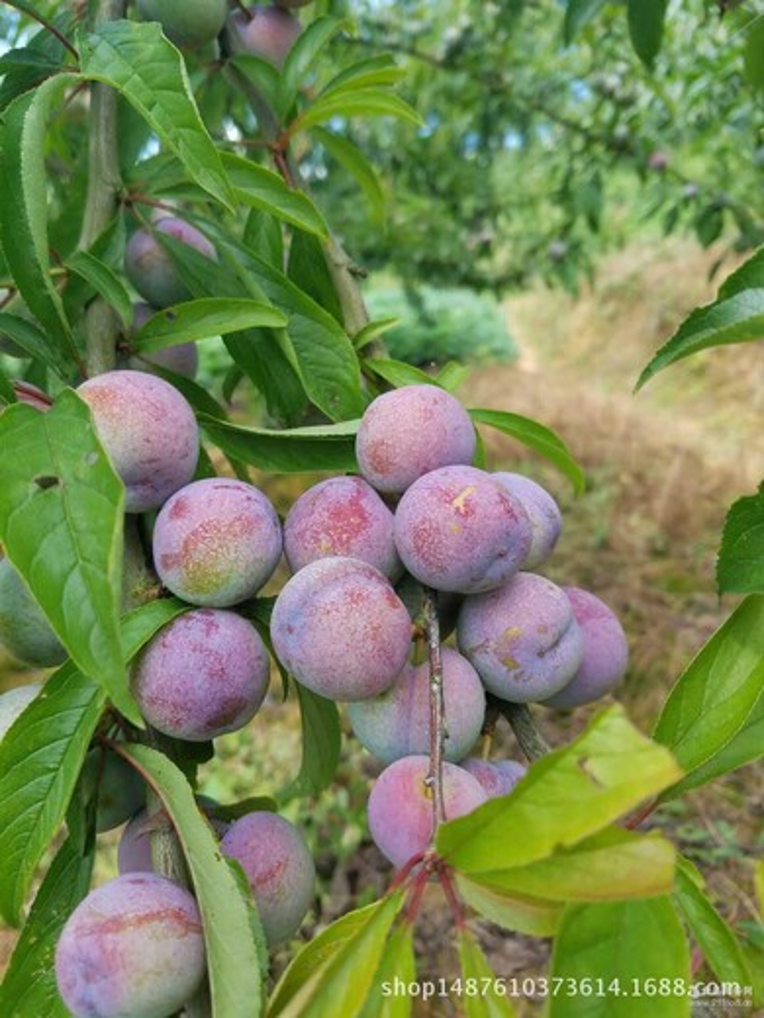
**Which sits further from the lens, the fruit stem at pixel x=435, y=705 or the green leaf at pixel x=561, y=799?**
The fruit stem is farther.

**Please report the distance between the lens and the plum at pixel x=341, y=629. Answer in cm.**
About 48 cm.

**how wide would u say the plum at pixel x=341, y=629 is
Answer in cm.**
About 4 cm across.

